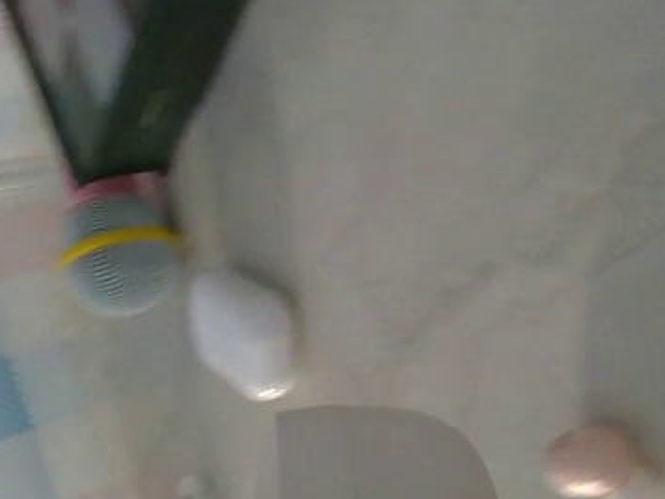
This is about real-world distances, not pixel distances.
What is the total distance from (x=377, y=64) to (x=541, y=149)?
2.39 inches

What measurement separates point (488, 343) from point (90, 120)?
18.2cm

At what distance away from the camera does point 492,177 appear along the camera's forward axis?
0.601 ft

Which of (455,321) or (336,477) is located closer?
(336,477)

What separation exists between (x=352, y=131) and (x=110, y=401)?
0.354 metres

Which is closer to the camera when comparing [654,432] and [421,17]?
[654,432]

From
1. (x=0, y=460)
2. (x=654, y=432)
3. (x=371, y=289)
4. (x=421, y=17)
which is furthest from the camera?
(x=0, y=460)

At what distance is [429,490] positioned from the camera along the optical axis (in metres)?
0.074

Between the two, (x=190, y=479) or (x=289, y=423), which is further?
(x=190, y=479)

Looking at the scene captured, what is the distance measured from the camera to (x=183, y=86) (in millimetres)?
280

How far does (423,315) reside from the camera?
21.7cm

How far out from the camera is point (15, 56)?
501 millimetres

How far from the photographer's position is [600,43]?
0.151 meters

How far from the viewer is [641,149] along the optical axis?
149 mm

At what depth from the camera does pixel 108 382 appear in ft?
1.633

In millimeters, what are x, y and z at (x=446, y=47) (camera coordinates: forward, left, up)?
(186, -29, 51)

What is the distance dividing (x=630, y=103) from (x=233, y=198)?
17.9 cm

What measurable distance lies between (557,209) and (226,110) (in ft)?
0.506

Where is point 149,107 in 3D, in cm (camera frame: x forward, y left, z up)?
(28.2, 6.9, 5.4)

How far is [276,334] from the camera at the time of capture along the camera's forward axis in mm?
266

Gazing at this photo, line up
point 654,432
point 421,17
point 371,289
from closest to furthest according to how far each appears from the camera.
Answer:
point 654,432 < point 421,17 < point 371,289

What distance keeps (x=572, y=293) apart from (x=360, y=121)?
0.085 m

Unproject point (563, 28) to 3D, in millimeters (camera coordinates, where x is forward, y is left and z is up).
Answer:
(158, -50, 48)
